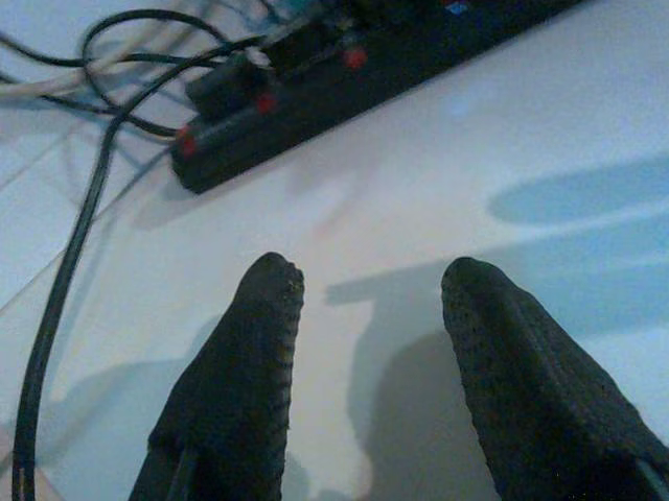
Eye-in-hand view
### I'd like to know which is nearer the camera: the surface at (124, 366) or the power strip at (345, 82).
the surface at (124, 366)

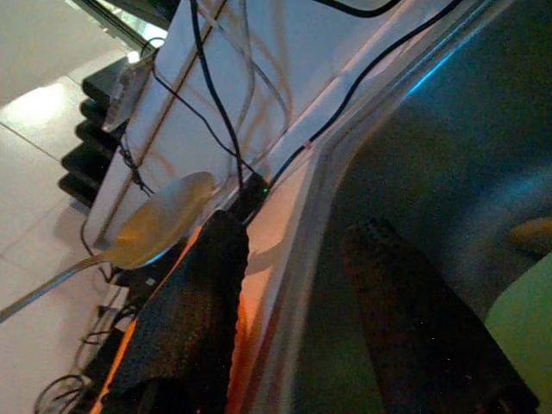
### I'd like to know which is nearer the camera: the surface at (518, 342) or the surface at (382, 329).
the surface at (382, 329)

